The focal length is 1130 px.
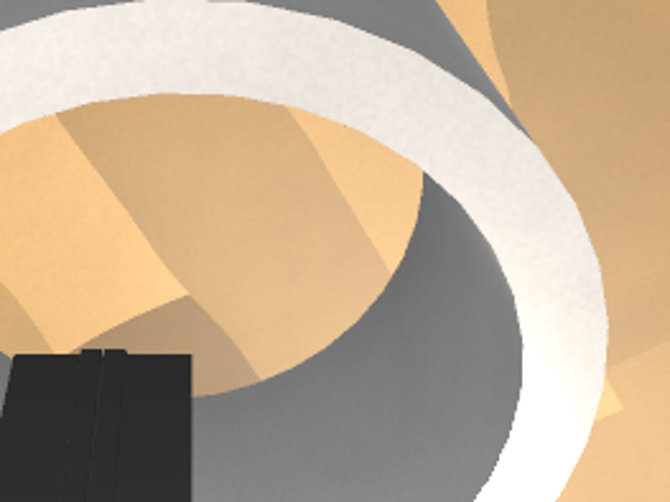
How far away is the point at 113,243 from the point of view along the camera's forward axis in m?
0.166

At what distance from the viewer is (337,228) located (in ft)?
0.561

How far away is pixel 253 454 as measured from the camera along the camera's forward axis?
171 millimetres

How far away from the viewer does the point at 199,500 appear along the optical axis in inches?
6.47

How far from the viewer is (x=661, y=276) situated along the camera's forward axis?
185 millimetres
